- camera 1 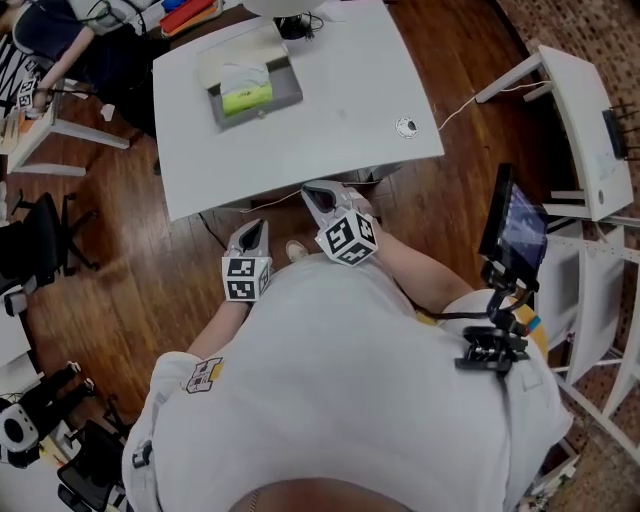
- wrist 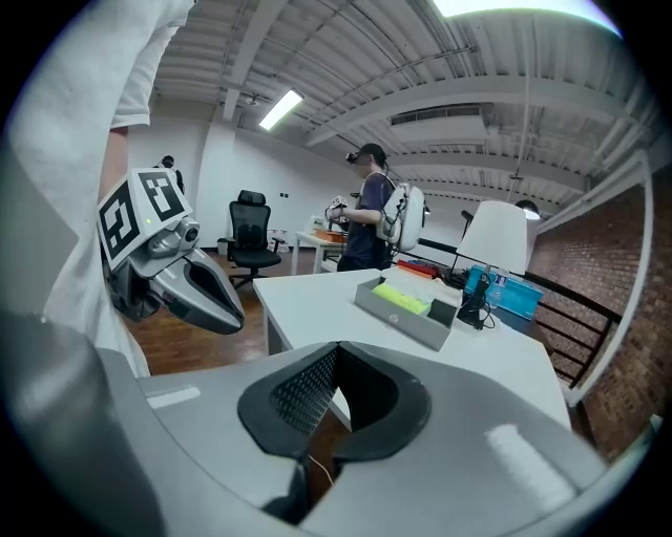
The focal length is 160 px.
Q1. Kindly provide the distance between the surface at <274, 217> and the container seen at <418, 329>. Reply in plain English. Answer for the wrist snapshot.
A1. Best guess: 3.90 m.

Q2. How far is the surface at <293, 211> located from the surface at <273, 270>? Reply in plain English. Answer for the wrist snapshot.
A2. The distance is about 1.92 m.

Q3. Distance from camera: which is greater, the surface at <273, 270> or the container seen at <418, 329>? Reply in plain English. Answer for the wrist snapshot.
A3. The surface at <273, 270>, by depth.

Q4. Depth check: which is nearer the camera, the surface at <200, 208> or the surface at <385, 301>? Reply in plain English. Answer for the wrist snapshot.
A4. It's the surface at <385, 301>.

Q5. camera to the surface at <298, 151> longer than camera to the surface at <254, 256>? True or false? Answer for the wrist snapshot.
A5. true

